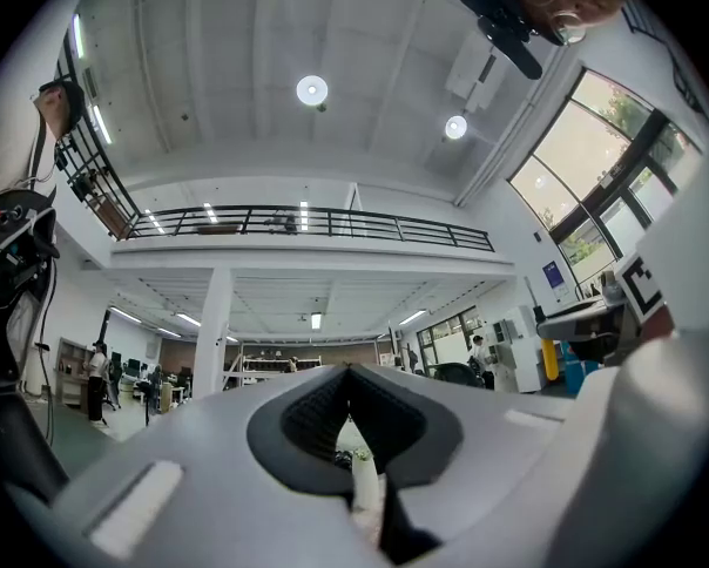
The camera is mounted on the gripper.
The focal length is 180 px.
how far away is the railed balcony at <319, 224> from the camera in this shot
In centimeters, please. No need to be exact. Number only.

286

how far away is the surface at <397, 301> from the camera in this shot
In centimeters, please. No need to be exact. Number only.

422

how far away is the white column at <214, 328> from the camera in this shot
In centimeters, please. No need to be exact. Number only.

159

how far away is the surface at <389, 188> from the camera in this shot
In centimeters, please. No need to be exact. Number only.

407

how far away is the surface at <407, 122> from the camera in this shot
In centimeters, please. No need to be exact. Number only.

357

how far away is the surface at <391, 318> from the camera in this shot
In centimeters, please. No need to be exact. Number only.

534

